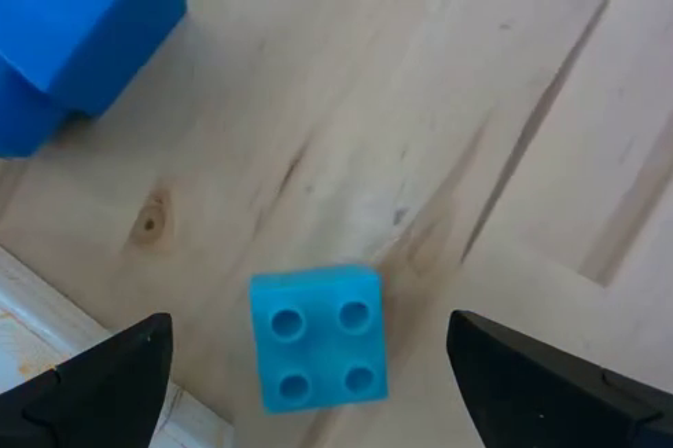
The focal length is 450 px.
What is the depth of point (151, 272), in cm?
12.4
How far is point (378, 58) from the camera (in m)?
0.12
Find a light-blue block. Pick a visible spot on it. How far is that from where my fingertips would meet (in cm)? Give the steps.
Where the fingertips would meet: pixel (314, 329), depth ≈ 11.0 cm
Light-blue block: pixel (317, 338), depth ≈ 10.8 cm
Forward = object depth - fingertip depth = 10.8 - 11.0 = -0.2 cm
Right of the fingertips ≈ 0.1 cm
Down from the fingertips ≈ 0.2 cm
Distance = √(forward² + right² + down²) = √((-0.2)² + 0.1² + 0.2²) = 0.3 cm
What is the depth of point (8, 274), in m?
0.11
